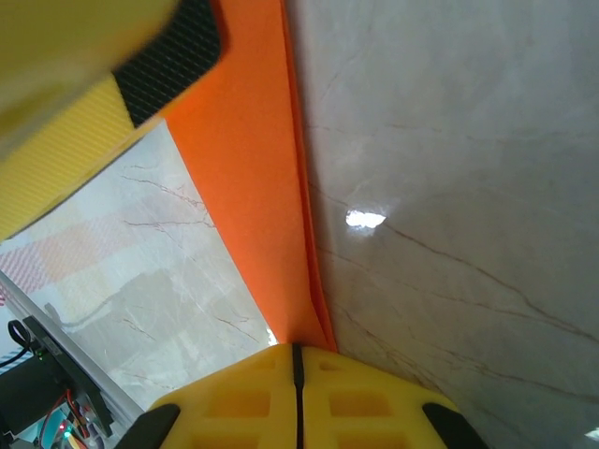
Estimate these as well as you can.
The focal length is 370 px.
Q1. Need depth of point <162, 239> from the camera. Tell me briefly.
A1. The distance between the lens and point <162, 239> is 12.1 centimeters.

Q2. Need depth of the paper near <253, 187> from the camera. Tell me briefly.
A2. The distance between the lens and the paper near <253, 187> is 7.7 centimeters.

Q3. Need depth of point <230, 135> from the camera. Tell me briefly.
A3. The distance between the lens and point <230, 135> is 7.4 centimeters.

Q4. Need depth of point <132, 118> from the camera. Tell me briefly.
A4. The distance between the lens and point <132, 118> is 6.6 centimeters.

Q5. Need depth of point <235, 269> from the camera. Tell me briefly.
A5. The distance between the lens and point <235, 269> is 9.9 centimeters.

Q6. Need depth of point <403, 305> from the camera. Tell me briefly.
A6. The distance between the lens and point <403, 305> is 6.6 centimeters.

